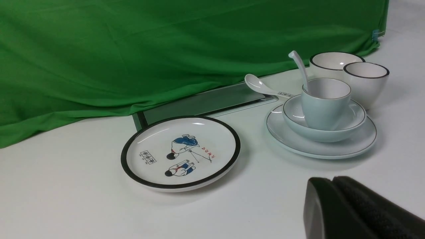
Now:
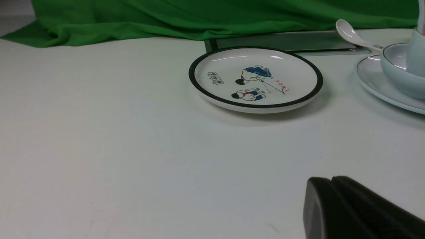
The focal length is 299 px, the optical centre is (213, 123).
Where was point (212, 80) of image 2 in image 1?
[145, 160]
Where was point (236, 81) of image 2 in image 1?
[167, 156]
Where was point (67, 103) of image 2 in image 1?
[5, 220]
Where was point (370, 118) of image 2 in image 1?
[283, 169]
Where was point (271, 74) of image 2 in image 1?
[197, 142]
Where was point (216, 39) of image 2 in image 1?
[143, 111]
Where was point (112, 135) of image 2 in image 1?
out of view
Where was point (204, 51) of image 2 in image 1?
[133, 127]
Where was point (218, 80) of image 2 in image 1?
[151, 159]
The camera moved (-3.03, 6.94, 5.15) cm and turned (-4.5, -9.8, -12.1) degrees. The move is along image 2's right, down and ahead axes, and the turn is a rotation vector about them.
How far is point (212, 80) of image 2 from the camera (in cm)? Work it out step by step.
In image 1: (145, 160)
Lens distortion: small
Without the rotation = (145, 160) rotated by (4.5, 9.8, 12.1) degrees = (194, 127)
Disparity in y = 127 - 80 = 47 px
Pixels from centre = 127 - 123 = 4 px
Depth = (focal length × move down - pixels from centre × move ahead) / disparity = (299 × 6.94 - 4 × 5.15) / 47 = (2075.06 - 20.6) / 47 = 2054.46 / 47 = 43.7 cm
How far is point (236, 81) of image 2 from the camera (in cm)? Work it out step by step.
In image 1: (167, 156)
Lens distortion: small
Without the rotation = (167, 156) rotated by (4.5, 9.8, 12.1) degrees = (215, 127)
Disparity in y = 127 - 81 = 46 px
Pixels from centre = 127 - 123 = 4 px
Depth = (focal length × move down - pixels from centre × move ahead) / disparity = (299 × 6.94 - 4 × 5.15) / 46 = (2075.06 - 20.6) / 46 = 2054.46 / 46 = 44.7 cm
